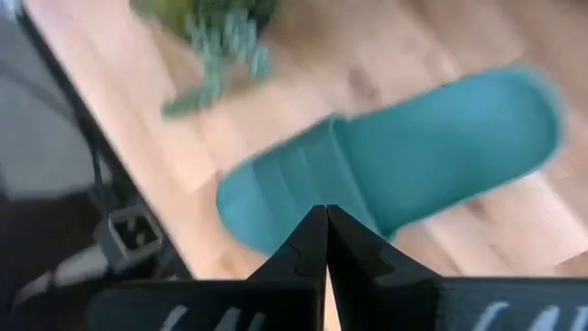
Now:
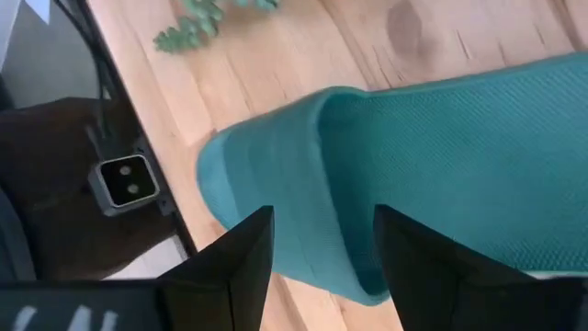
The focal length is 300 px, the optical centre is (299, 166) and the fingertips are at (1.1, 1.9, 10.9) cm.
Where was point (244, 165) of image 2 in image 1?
[279, 179]
